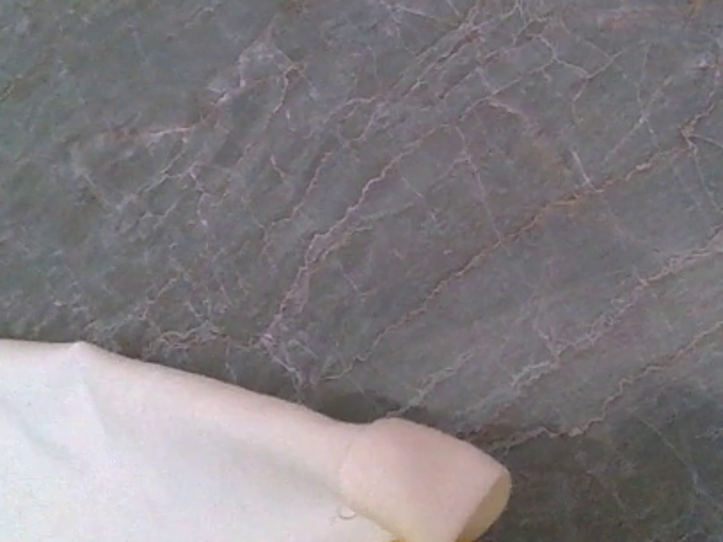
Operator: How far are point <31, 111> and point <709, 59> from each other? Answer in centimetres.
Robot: 21.4 centimetres
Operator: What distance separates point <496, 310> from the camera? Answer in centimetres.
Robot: 16.8 centimetres
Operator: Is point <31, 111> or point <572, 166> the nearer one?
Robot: Point <572, 166>
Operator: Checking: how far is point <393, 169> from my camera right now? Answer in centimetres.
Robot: 18.8 centimetres
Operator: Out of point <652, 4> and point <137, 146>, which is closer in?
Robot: Point <652, 4>
